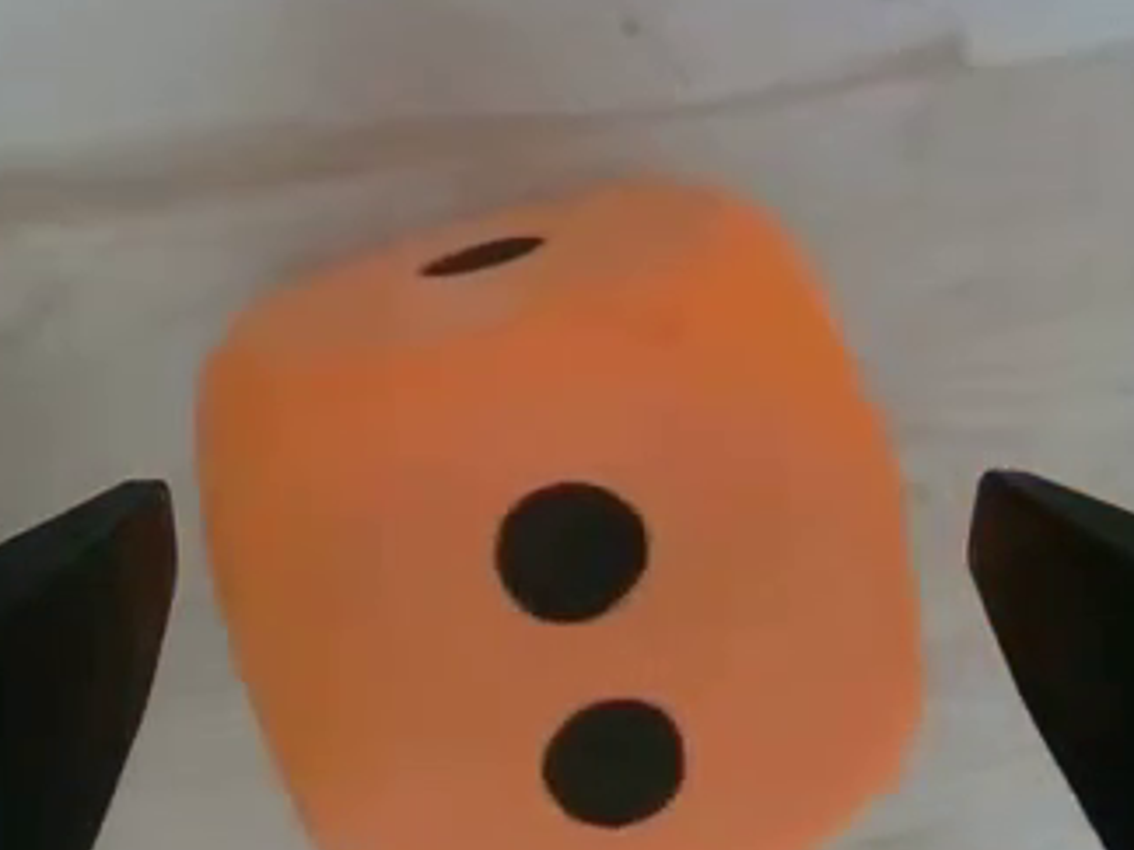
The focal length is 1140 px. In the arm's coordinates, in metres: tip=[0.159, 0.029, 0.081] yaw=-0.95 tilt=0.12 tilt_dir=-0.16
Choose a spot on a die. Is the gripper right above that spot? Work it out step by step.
Die: pixel (547, 463)
Going straight down, the gripper lands at: (537, 444)
Offset right in the picture ~ 0.000 m
Offset up in the picture ~ -0.003 m
Picture right, in the arm's axes = (cos(yaw), sin(yaw)) = (cos(-0.95), sin(-0.95)) = (0.582, -0.813)
Picture up, in the arm's axes = (-sin(yaw), cos(yaw)) = (0.813, 0.582)
Move = offset right * picture right + offset up * picture up = 0.000 * (0.582, -0.813) + (-0.003) * (0.813, 0.582) = (-0.002, -0.002) m
New position = tip + move = (0.159, 0.029) + (-0.002, -0.002) = (0.157, 0.027) m
Length of the move = sqrt((-0.002)**2 + (-0.002)**2) = 0.003 m
Lined up (within 0.02 m)? 0.003 < 0.02, so yes
